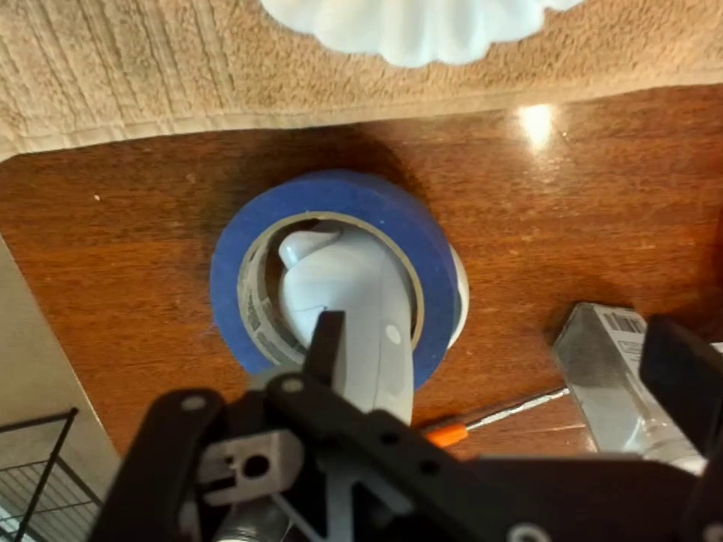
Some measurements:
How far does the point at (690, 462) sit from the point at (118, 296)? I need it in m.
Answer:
0.279
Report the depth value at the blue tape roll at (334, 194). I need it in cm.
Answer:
22.1
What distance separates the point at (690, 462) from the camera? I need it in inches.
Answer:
9.1
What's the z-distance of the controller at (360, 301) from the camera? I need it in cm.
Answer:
21.8
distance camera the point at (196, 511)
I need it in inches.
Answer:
3.5
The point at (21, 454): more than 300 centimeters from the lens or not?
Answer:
no
